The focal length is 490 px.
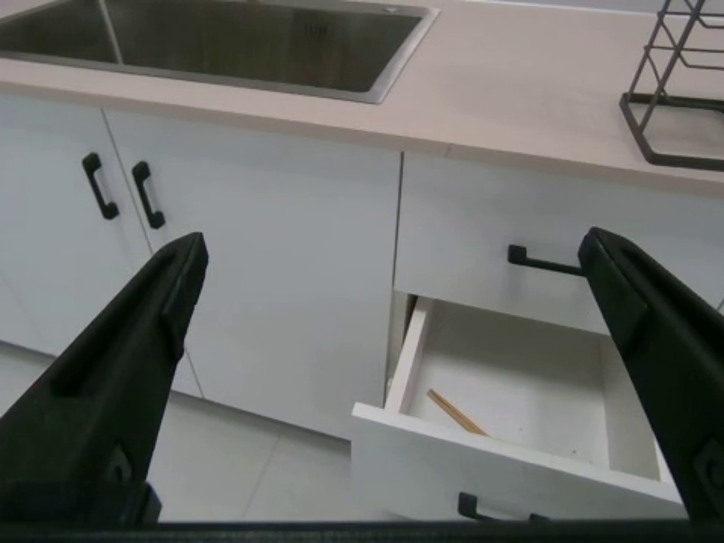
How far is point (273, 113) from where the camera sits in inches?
21.53

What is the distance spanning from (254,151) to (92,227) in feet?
1.113

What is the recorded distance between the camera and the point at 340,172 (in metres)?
0.577

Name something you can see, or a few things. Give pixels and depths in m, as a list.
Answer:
- drawer (408,362): 0.635 m

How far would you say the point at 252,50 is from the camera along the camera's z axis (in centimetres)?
94.5

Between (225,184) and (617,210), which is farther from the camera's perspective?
(225,184)

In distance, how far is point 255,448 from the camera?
1022 mm

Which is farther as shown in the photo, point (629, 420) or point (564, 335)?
point (564, 335)

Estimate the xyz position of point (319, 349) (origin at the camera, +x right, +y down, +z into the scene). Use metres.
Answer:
(-0.070, 0.126, 0.796)

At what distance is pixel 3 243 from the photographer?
85.0cm

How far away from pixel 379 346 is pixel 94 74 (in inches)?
21.08

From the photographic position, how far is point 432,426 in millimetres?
521

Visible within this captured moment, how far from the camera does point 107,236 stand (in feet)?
2.492

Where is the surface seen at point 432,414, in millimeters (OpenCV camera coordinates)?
(104, 212, 730)

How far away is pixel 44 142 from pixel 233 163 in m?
0.287

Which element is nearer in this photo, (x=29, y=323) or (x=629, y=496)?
(x=629, y=496)

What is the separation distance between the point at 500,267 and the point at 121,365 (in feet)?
1.844

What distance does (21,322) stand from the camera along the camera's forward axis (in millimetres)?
1006
